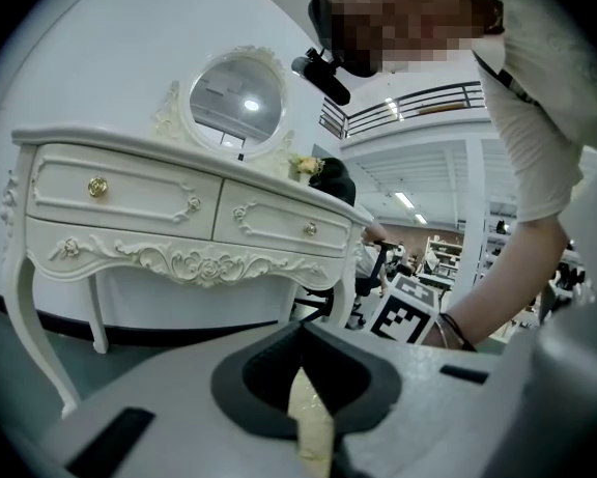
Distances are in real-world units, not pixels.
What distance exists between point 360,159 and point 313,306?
122.63 inches

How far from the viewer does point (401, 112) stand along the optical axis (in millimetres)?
2265

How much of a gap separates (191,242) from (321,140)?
135.30 inches

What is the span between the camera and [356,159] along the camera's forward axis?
3.05m

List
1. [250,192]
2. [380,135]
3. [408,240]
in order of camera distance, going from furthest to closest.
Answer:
[408,240] > [380,135] > [250,192]

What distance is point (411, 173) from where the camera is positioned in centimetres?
309.8

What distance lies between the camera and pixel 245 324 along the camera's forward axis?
78.7 cm

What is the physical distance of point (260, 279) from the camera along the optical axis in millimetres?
810

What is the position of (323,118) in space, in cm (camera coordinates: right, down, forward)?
(55.3, -275.1, 304.5)

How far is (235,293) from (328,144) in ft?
11.07

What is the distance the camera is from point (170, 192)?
0.22 meters

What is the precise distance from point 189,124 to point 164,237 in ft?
1.80

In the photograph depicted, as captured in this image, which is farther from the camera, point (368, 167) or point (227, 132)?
point (368, 167)

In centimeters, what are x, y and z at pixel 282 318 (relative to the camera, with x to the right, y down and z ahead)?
(-9.6, 46.6, 84.6)

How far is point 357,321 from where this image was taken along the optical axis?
121.6 centimetres

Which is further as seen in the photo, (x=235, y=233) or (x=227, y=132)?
(x=227, y=132)

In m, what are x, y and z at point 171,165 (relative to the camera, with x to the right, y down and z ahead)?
(-0.210, -0.123, 0.206)

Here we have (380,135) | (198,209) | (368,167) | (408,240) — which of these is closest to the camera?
(198,209)

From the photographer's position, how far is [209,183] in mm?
254

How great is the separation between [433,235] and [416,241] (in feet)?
2.59

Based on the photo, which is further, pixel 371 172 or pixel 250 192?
pixel 371 172

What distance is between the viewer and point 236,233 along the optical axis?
0.30 meters

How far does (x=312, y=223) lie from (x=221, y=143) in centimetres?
56.2
